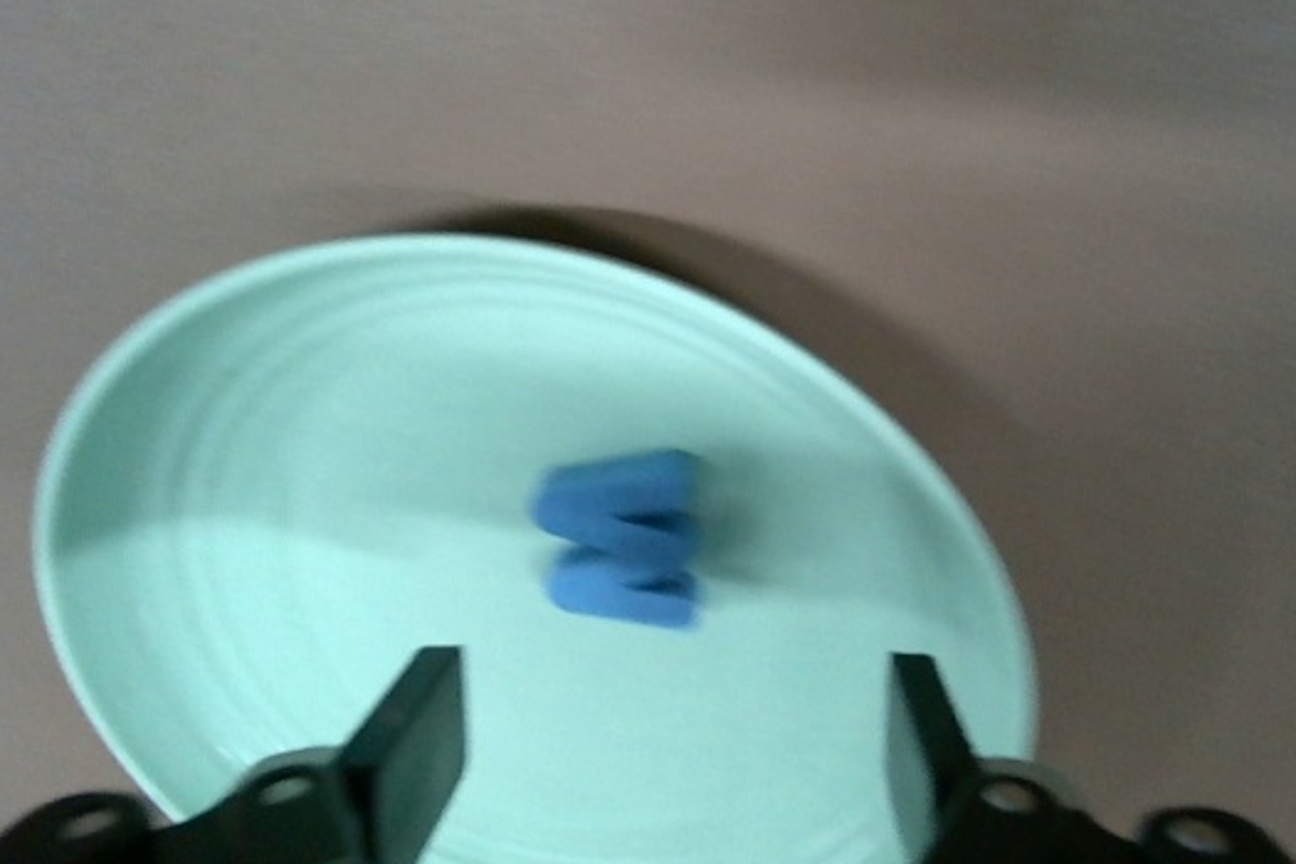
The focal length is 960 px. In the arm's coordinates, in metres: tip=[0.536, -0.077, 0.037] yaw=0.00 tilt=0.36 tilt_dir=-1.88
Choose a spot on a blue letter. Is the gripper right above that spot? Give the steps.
Blue letter: at (623, 539)
Spot straight below the gripper: (699, 612)
Gap right in the picture ≈ -0.015 m
Gap up in the picture ≈ 0.015 m
Picture right, in the arm's axes = (cos(yaw), sin(yaw)) = (cos(0.00), sin(0.00)) = (1.000, 0.000)
Picture up, in the arm's axes = (-sin(yaw), cos(yaw)) = (0.000, 1.000)
Move = gap right · picture right + gap up · picture up = -0.015 · (1.000, 0.000) + 0.015 · (0.000, 1.000) = (-0.015, 0.015) m
Goal = tip + move = (0.536, -0.077) + (-0.015, 0.015) = (0.521, -0.062) m
Length of the move = √((-0.015)² + 0.015²) = 0.021 m
Lined up (within 0.02 m)? 0.021 ≥ 0.02, so no
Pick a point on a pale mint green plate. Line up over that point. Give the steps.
Pale mint green plate: at (235, 472)
Spot straight below the gripper: (699, 612)
Gap right in the picture ≈ -0.094 m
Gap up in the picture ≈ 0.025 m
Picture right, in the arm's axes = (cos(yaw), sin(yaw)) = (cos(0.00), sin(0.00)) = (1.000, 0.000)
Picture up, in the arm's axes = (-sin(yaw), cos(yaw)) = (0.000, 1.000)
Move = gap right · picture right + gap up · picture up = -0.094 · (1.000, 0.000) + 0.025 · (0.000, 1.000) = (-0.094, 0.025) m
Goal = tip + move = (0.536, -0.077) + (-0.094, 0.025) = (0.442, -0.052) m
Length of the move = √((-0.094)² + 0.025²) = 0.097 m
Already lined up (within 0.02 m)? 0.097 ≥ 0.02, so no
